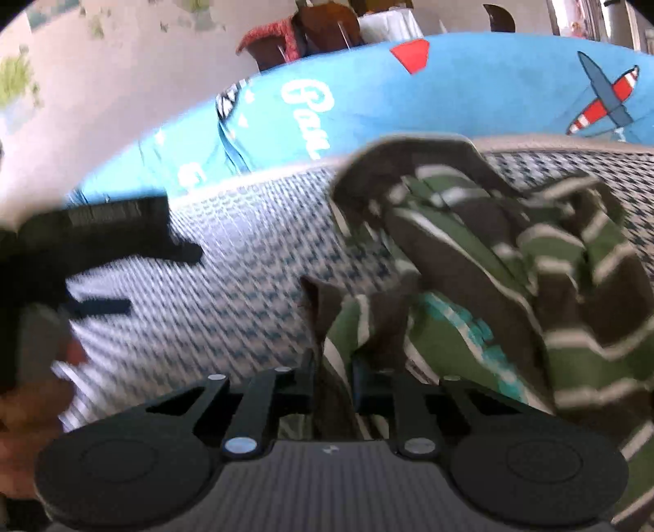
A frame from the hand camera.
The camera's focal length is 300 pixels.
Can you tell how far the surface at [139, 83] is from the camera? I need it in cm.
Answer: 109.8cm
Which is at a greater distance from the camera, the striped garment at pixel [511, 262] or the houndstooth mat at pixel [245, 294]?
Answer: the houndstooth mat
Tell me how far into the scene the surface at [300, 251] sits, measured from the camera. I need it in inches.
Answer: 12.4in
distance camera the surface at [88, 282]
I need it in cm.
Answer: 50.0cm
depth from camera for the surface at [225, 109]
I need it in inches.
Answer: 18.2in
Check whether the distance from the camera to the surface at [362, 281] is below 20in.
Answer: yep
